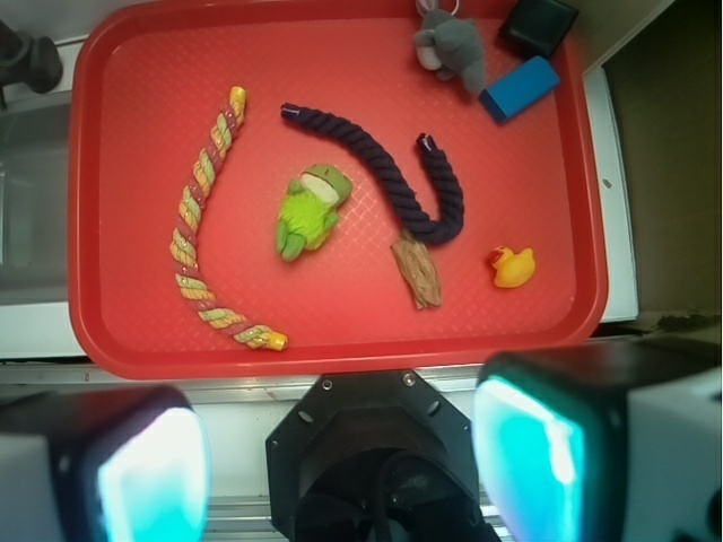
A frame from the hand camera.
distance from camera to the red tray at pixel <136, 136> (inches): 11.3
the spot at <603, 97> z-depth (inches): 12.1
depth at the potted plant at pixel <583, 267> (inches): no potted plant in view
